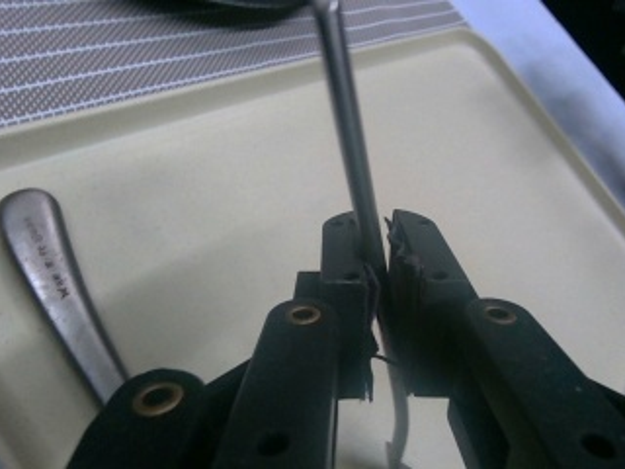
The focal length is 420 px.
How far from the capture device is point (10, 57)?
16.4 cm

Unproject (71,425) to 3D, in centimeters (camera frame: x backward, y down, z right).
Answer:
(-12.3, 5.4, -6.8)

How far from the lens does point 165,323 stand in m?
0.15

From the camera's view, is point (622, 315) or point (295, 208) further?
point (622, 315)

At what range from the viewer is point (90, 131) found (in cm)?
15.8

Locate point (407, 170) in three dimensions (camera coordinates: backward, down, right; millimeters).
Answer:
(-239, -36, 54)

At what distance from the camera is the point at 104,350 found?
132mm

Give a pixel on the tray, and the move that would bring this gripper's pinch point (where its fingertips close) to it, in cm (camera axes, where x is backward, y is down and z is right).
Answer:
[526,196], offset (-17.5, -3.3, 13.3)

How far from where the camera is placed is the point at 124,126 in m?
0.17

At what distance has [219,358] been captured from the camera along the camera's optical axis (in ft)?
0.49

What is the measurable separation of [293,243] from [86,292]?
0.262 ft

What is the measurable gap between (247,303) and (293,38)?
163mm

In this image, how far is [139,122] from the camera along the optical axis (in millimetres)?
170

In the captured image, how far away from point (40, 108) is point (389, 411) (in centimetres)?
17.8

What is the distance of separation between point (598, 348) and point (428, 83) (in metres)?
0.20

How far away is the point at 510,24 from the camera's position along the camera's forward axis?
41.0 centimetres

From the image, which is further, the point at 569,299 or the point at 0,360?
the point at 569,299

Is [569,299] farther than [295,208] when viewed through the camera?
Yes
